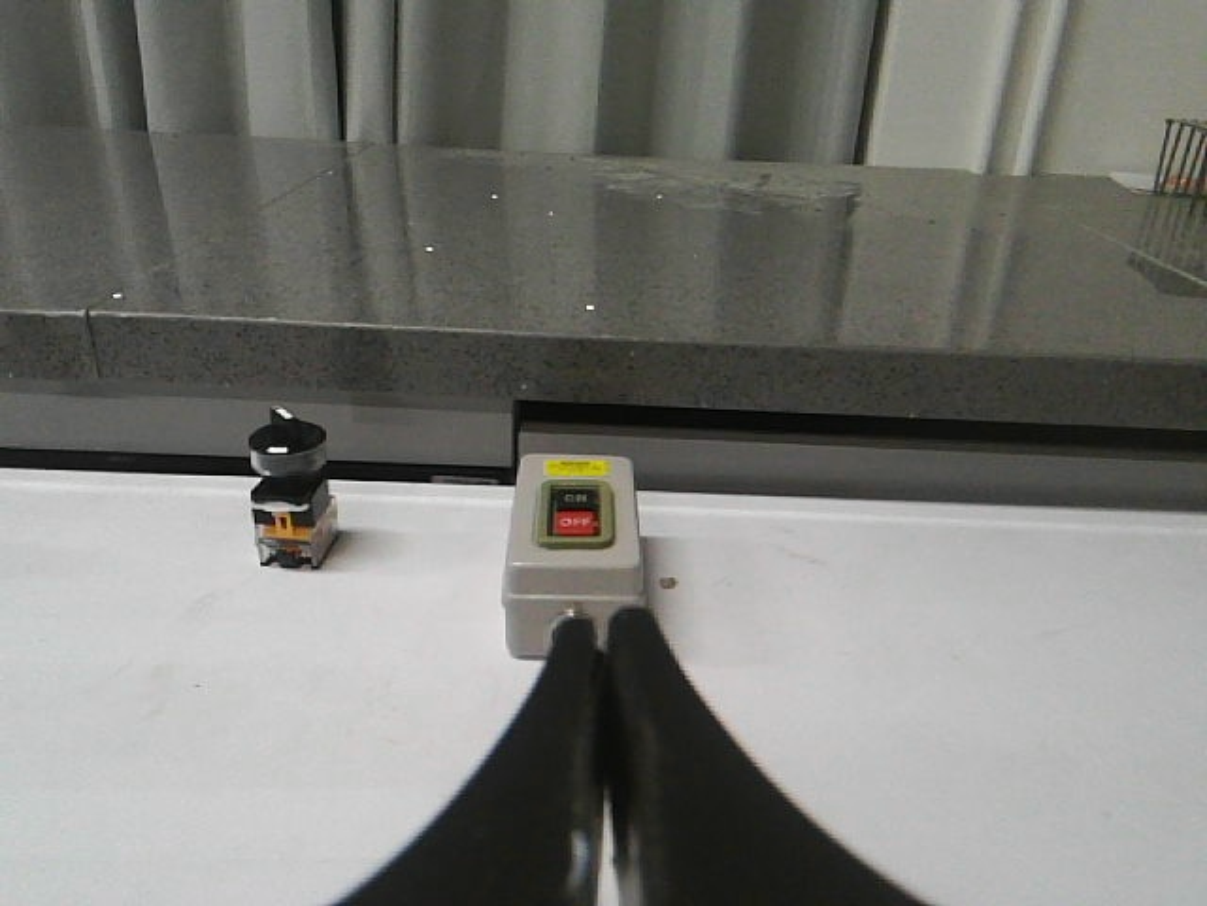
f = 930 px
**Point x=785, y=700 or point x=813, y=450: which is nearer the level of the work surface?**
point x=785, y=700

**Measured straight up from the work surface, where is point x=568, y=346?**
0.090 m

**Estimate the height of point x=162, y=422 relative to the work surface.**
0.030 m

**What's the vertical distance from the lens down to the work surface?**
0.260 m

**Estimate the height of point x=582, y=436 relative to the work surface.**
0.030 m

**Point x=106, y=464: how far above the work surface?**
0.000 m

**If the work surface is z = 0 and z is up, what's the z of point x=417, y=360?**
0.077 m

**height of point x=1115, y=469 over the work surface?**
0.025 m

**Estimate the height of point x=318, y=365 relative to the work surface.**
0.072 m

